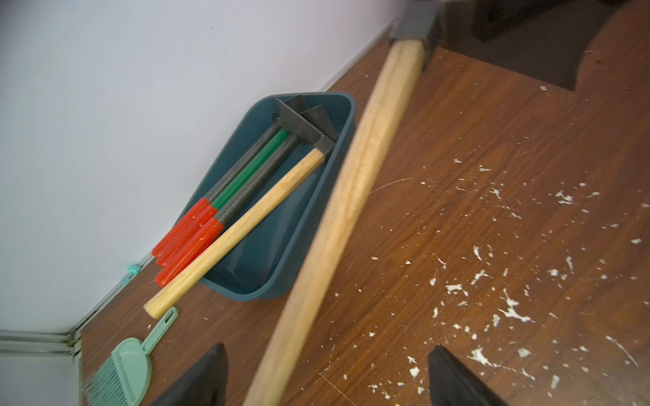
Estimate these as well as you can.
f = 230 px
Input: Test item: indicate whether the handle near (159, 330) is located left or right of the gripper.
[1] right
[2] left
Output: 2
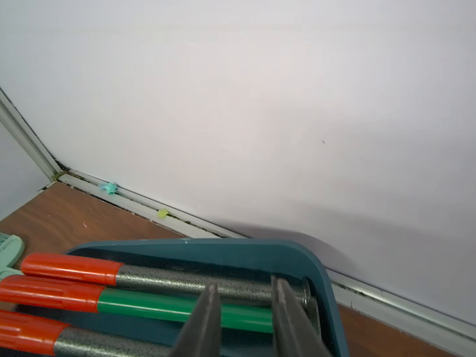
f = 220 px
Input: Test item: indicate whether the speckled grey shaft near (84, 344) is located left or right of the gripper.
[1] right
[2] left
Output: 2
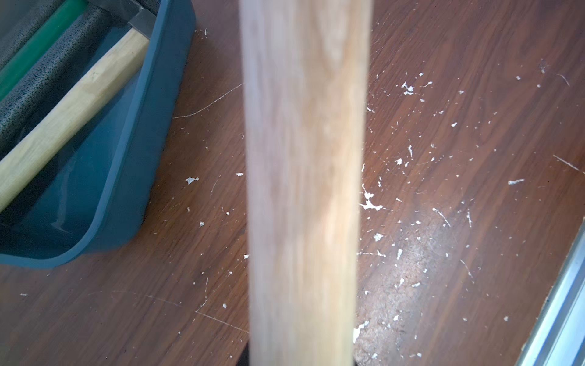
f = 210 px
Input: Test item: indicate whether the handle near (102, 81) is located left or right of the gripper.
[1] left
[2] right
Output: 1
